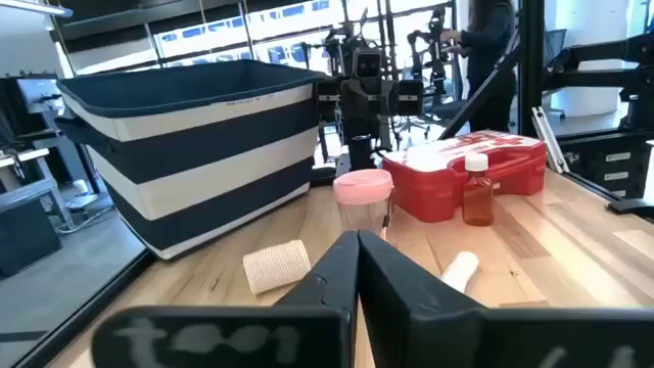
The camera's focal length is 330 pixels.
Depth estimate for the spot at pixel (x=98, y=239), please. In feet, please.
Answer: 10 feet
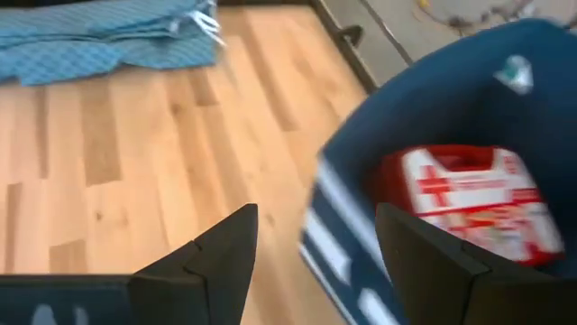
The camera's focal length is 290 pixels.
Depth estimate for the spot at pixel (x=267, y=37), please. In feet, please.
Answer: 2 feet
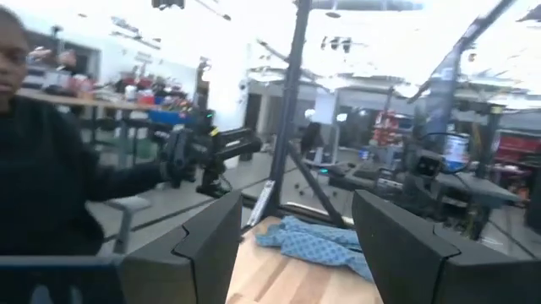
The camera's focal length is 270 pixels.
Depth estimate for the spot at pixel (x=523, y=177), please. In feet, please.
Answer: 13 feet
